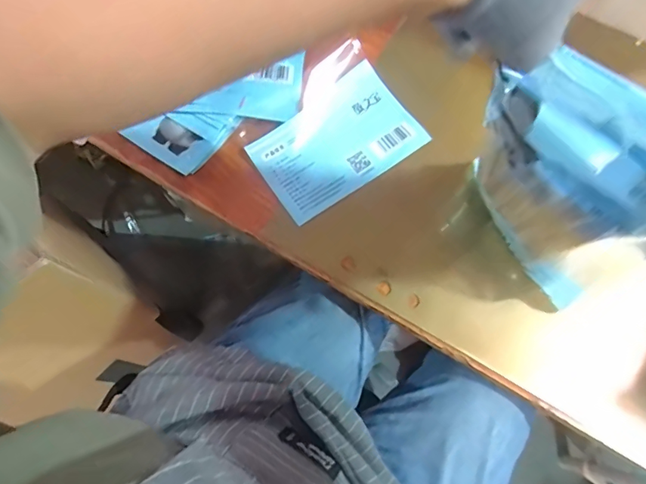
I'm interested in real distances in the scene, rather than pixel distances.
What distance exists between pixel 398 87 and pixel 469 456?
45.4cm

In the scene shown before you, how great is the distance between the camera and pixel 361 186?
21.15 inches

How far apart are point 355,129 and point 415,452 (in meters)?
0.37

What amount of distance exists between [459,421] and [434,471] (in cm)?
5.5

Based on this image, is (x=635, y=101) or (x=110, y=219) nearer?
(x=635, y=101)

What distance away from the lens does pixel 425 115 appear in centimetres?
62.4

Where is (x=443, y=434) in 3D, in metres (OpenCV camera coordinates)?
(0.124, 0.197, 0.467)

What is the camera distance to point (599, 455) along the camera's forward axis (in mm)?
811

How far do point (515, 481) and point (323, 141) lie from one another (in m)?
0.80

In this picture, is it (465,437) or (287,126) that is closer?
(465,437)

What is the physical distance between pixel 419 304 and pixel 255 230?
0.20 meters

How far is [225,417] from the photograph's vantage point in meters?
0.41

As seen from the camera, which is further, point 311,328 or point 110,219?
point 110,219

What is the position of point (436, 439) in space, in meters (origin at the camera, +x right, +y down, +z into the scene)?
(0.117, 0.203, 0.468)

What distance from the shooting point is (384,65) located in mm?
604

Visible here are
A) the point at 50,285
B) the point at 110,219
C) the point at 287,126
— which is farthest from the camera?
the point at 110,219

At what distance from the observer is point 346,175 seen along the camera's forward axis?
1.781ft

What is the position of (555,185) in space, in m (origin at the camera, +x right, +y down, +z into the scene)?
(0.154, -0.037, 0.301)

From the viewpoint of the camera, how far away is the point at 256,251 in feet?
3.26

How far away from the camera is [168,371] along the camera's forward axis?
17.62 inches

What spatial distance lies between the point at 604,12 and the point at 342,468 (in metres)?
0.65

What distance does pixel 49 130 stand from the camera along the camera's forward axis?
0.18 m

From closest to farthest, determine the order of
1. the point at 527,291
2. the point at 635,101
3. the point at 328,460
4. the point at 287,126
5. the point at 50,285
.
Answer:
1. the point at 635,101
2. the point at 328,460
3. the point at 50,285
4. the point at 527,291
5. the point at 287,126
